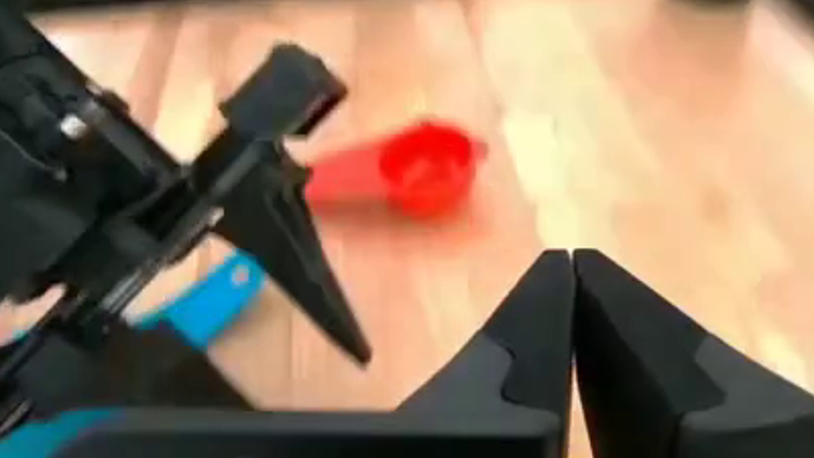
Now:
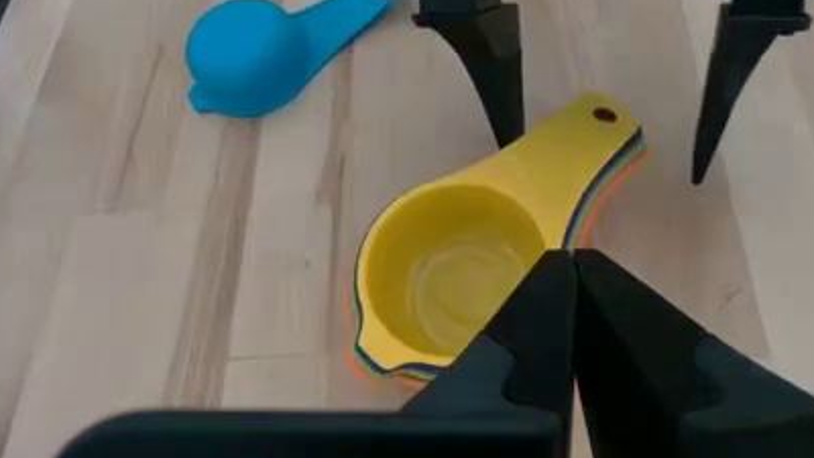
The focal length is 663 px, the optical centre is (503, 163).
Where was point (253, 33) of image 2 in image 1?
hidden
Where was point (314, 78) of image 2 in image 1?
hidden
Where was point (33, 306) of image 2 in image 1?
out of view
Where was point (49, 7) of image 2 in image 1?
out of view
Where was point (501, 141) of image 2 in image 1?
out of view
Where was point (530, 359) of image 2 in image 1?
on the gripper
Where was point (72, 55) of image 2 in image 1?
out of view
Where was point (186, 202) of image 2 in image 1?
out of view
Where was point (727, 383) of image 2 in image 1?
on the gripper
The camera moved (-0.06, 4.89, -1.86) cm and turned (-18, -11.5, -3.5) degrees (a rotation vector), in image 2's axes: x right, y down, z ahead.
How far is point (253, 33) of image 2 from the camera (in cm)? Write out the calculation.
Match in image 1: hidden, so can't triangulate
Depth ~ 33.9 cm
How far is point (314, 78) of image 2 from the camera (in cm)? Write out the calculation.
Match in image 1: hidden, so can't triangulate
Depth ~ 36.2 cm
